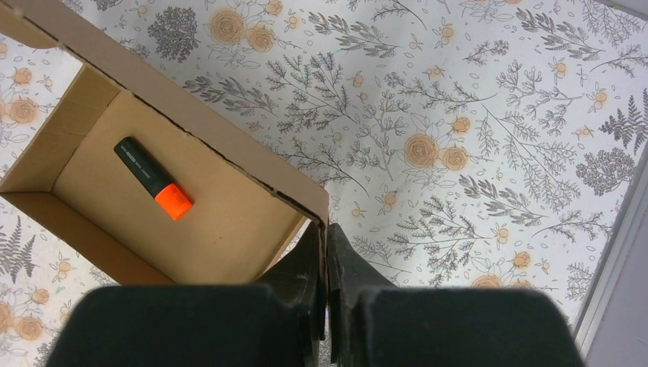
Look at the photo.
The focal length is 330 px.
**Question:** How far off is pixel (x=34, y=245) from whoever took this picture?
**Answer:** I'd say 37.7 centimetres.

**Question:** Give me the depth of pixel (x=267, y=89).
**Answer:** About 37.6 centimetres.

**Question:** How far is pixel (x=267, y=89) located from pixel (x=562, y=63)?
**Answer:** Just about 34.3 centimetres.

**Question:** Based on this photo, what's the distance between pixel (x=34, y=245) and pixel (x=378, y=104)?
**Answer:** Looks like 42.9 centimetres.

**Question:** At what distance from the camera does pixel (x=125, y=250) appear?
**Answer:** 36.7 centimetres from the camera.

